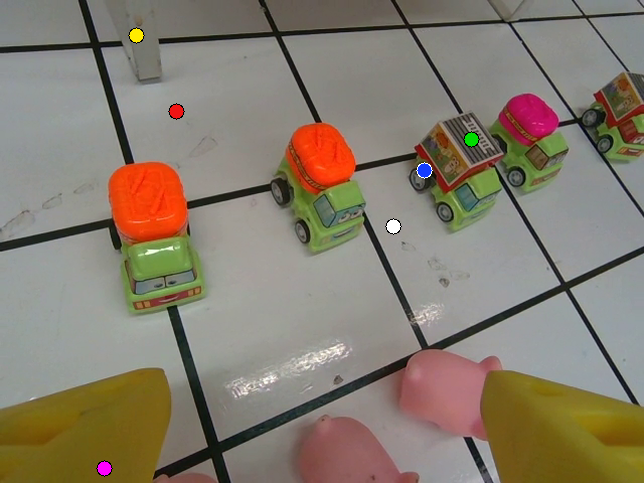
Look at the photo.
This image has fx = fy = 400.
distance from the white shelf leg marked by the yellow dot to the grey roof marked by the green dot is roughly 16.2 centimetres
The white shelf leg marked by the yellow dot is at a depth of 17.4 centimetres.
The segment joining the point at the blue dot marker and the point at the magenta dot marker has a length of 18.8 centimetres.
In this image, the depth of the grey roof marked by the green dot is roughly 19.5 centimetres.
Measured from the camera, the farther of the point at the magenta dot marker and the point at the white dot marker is the point at the white dot marker.
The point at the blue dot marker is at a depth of 21.2 centimetres.
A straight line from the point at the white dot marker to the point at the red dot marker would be 12.5 centimetres long.
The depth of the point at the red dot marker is 19.9 centimetres.
